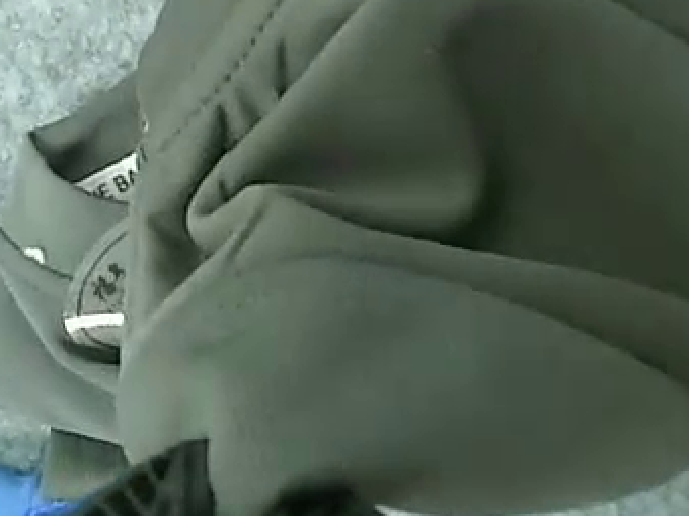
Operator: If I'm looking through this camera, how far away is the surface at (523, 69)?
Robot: 17.6 cm.
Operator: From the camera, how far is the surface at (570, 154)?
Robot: 18.1 cm.
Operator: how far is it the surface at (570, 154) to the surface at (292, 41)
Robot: 5.8 cm.
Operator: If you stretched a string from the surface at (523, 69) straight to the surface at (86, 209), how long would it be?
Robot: 9.0 cm.
